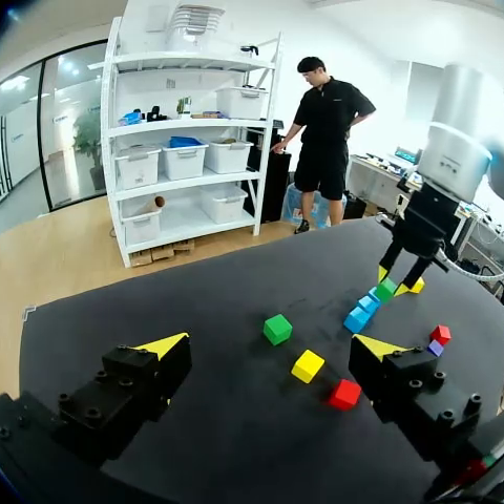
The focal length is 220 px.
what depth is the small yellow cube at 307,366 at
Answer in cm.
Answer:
approximately 25.7 cm
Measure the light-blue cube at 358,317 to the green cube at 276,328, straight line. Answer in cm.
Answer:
approximately 14.0 cm
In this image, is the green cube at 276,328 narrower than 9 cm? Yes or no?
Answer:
yes
